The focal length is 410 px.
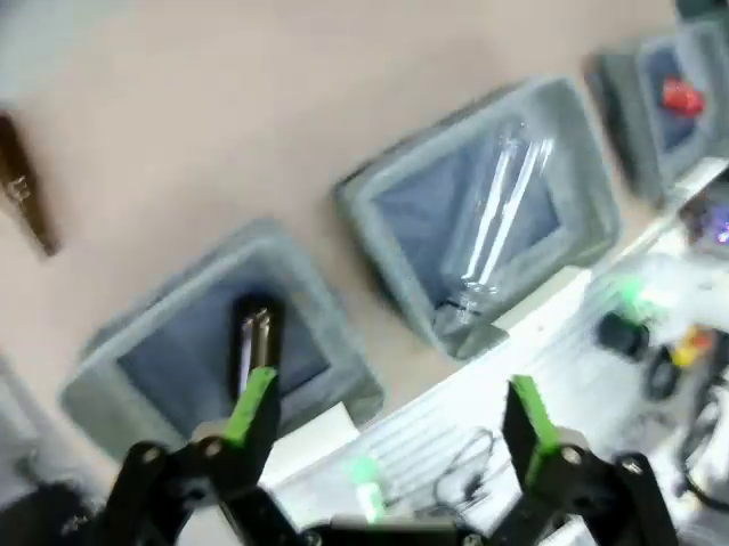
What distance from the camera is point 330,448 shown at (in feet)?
1.24

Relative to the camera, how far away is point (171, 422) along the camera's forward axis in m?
0.36

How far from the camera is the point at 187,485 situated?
0.09m

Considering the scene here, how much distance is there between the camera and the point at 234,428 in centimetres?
10.3

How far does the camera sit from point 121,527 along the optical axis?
0.06 m

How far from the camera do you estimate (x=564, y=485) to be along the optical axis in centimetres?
8.1

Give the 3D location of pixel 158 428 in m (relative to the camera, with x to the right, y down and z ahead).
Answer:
(-0.207, 0.155, 0.360)

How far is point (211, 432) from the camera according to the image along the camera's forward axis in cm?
10.1

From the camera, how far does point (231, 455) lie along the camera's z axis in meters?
0.09

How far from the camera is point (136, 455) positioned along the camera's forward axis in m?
0.09

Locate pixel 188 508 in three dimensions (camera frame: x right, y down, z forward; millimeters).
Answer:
(-46, 62, 90)

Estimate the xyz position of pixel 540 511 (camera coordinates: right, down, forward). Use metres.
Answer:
(0.040, 0.053, 0.076)
